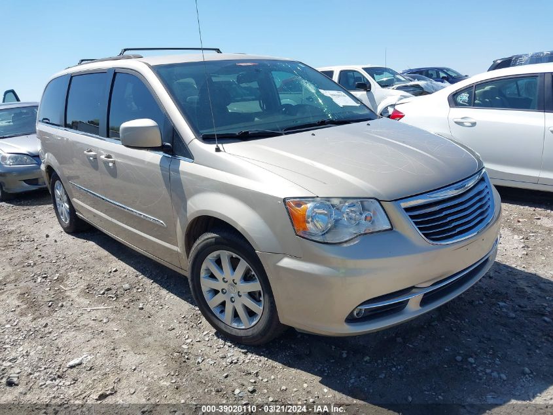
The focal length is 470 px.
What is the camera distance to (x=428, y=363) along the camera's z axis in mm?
2723

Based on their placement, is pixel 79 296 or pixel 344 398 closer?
pixel 344 398

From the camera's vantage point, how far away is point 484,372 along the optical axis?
2613mm

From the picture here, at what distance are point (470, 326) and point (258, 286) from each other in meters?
1.43

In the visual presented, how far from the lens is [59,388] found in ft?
9.16

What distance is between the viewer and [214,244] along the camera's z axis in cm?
288

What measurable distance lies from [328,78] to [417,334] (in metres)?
2.51

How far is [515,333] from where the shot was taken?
295 centimetres

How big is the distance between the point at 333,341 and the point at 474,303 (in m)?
1.10

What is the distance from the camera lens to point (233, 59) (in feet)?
12.7

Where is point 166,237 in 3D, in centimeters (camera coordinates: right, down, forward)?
(-79, 21, 338)

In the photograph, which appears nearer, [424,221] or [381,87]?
[424,221]

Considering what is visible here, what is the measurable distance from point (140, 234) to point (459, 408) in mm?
2531

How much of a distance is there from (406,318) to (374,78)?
35.4ft

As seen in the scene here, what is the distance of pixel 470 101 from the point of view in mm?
5629

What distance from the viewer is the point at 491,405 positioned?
238cm

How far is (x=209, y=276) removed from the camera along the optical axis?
3086mm

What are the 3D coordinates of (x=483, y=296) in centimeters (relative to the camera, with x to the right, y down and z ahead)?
(151, 64, 341)

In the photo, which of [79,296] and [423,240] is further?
[79,296]

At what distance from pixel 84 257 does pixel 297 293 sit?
10.2ft

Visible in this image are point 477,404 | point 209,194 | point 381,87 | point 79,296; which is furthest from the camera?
point 381,87

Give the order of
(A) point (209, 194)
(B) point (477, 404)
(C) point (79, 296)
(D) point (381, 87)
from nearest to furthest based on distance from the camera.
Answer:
(B) point (477, 404)
(A) point (209, 194)
(C) point (79, 296)
(D) point (381, 87)

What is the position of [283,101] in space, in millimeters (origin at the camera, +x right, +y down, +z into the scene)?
(56, -832, 3678)
